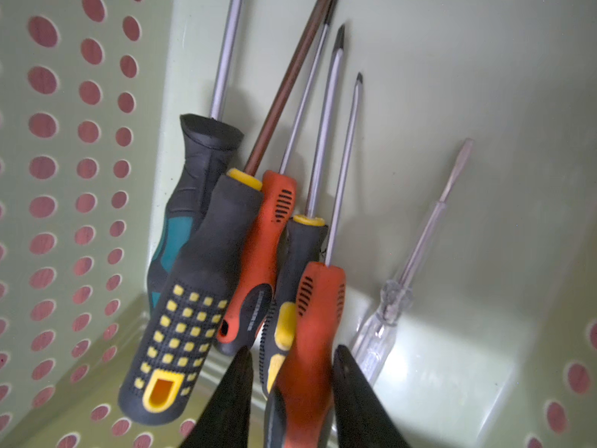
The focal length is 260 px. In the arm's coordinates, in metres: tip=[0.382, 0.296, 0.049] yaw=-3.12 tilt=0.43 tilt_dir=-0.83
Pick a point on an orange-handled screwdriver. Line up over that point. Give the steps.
Orange-handled screwdriver: at (317, 308)
Spot straight below the gripper: (300, 363)
Error right in the image ≈ 0.005 m
Error up in the image ≈ 0.021 m
Image right, in the arm's axes = (cos(yaw), sin(yaw)) = (cos(-3.12), sin(-3.12)) = (-1.000, -0.022)
Image up, in the arm's axes = (-sin(yaw), cos(yaw)) = (0.022, -1.000)
Move = error right × image right + error up × image up = 0.005 × (-1.000, -0.022) + 0.021 × (0.022, -1.000) = (-0.005, -0.021) m
Target = tip + move = (0.382, 0.296) + (-0.005, -0.021) = (0.377, 0.275) m
Length of the move = √((-0.005)² + (-0.021)²) = 0.022 m
Lined up already (within 0.02 m)? 0.022 ≥ 0.02, so no
